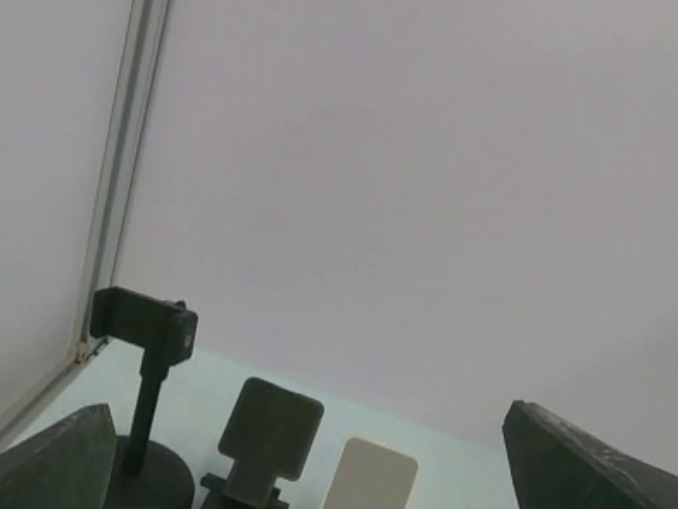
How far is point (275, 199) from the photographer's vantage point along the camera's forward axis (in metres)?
0.724

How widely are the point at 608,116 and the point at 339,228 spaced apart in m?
0.283

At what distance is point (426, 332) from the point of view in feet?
2.466

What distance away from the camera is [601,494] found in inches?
3.79

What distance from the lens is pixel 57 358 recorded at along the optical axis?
716mm

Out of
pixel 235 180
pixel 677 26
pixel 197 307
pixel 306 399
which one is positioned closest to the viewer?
pixel 306 399

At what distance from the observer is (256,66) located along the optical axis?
0.684m

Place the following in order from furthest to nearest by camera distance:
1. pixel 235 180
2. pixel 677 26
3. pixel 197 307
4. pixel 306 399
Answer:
pixel 197 307 → pixel 235 180 → pixel 677 26 → pixel 306 399

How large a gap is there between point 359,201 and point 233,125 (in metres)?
0.151

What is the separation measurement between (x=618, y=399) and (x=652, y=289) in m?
0.134

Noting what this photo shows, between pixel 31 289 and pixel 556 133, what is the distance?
0.518m

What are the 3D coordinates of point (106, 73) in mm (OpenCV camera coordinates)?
(-218, -168, 641)

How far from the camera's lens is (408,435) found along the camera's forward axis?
2.497 ft

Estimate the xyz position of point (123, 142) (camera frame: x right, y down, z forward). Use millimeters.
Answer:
(-221, -114, 694)

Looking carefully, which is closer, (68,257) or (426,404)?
(68,257)

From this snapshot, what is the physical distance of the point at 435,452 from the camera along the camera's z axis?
0.745 meters

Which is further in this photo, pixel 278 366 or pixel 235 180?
pixel 278 366

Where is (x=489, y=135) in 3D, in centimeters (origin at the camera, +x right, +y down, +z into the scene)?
(14.7, -11.5, 67.9)

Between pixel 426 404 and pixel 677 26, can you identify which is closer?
pixel 677 26

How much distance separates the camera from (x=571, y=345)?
737 millimetres

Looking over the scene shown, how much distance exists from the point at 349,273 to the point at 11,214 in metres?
0.346

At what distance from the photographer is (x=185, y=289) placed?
769 millimetres

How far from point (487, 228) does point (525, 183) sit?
5.8 cm
